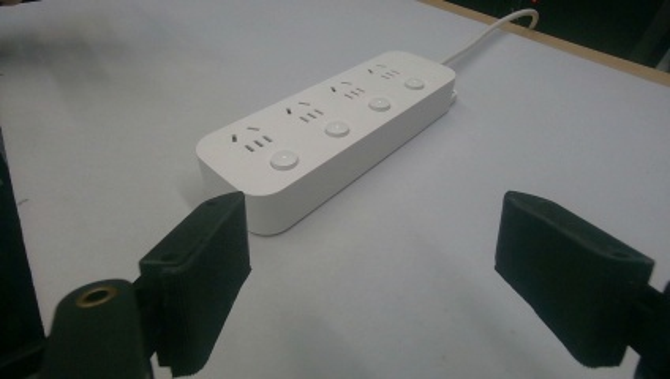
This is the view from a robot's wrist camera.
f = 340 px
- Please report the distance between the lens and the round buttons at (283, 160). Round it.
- about 7 in
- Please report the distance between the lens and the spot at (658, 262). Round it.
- about 7 in
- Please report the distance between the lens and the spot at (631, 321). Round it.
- about 3 in
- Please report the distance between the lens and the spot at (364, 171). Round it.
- about 9 in
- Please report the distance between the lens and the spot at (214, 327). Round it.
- about 3 in
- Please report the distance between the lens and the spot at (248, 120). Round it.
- about 8 in
